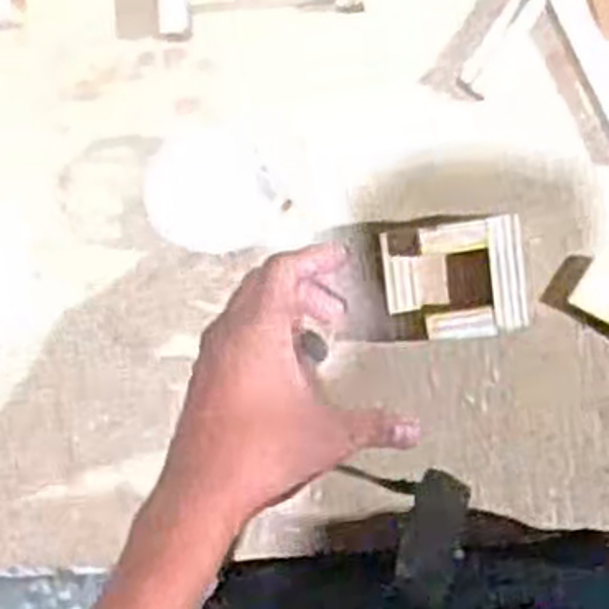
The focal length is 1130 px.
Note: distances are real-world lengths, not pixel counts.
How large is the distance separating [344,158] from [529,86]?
0.111 meters

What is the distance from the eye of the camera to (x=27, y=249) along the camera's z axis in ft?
2.218

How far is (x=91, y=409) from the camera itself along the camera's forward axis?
0.681 metres

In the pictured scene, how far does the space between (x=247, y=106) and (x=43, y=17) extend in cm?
12.7

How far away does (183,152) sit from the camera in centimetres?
62.4

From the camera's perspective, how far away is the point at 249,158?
0.635m

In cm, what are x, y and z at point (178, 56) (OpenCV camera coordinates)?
(-7.1, -14.0, 66.5)

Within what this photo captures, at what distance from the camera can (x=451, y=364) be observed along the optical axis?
2.178ft

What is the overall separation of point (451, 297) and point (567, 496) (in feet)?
0.461

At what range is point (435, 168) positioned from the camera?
659mm

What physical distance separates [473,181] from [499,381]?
0.117 metres

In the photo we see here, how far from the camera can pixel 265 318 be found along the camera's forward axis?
565 millimetres

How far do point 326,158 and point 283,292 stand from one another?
118 millimetres

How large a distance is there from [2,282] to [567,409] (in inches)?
13.42

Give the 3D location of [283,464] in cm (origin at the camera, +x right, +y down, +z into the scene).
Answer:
(-1.0, 7.7, 54.1)

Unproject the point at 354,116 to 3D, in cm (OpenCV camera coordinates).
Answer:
(2.9, -10.6, 65.8)

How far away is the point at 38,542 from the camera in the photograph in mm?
686

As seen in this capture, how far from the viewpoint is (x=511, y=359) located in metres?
0.662
